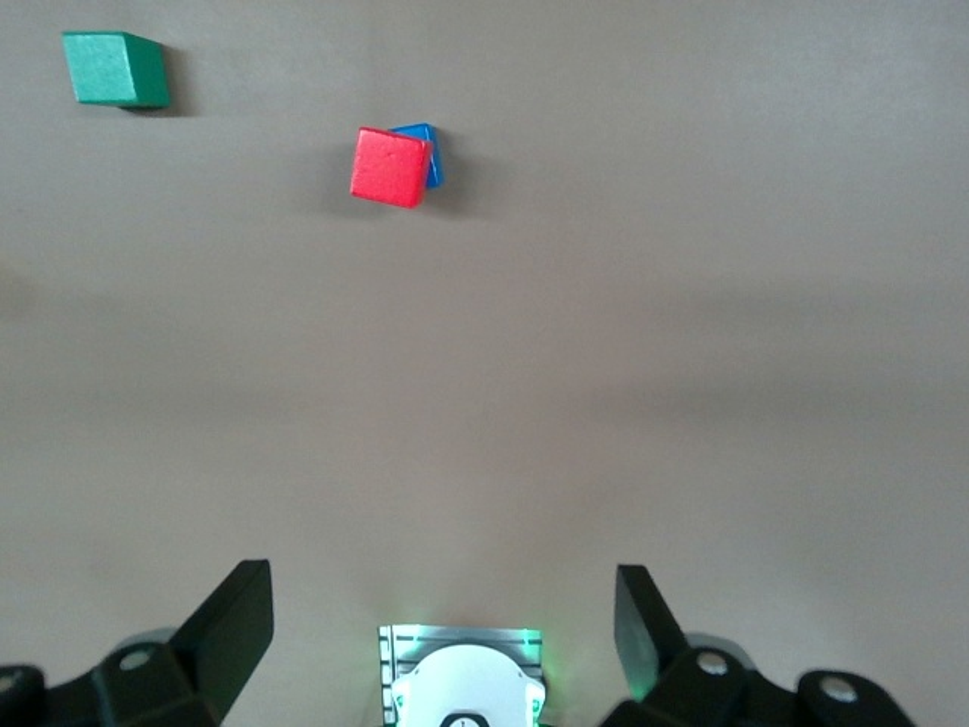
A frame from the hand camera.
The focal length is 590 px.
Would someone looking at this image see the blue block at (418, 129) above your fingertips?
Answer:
yes
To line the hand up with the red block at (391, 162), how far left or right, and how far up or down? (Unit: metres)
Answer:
left 0.057 m and up 0.176 m
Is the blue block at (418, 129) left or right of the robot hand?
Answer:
left
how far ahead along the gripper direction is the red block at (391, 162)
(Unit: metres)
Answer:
0.287 m
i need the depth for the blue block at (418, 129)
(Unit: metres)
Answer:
0.465 m
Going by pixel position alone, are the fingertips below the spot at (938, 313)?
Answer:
yes
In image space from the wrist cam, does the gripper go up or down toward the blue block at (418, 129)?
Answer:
up
